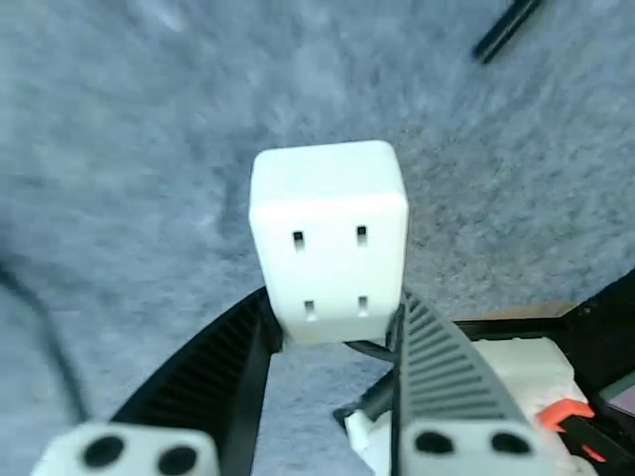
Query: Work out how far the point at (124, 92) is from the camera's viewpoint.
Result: 11.1 cm
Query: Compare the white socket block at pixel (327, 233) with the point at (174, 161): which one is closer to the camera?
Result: The white socket block at pixel (327, 233)
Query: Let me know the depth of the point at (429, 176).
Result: 13.2 cm
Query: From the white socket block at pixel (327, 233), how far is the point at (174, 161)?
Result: 5.4 cm
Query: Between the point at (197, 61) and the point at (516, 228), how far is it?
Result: 10.9 cm
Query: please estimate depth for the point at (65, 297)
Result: 14.4 cm
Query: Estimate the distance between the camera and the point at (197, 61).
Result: 10.9 cm
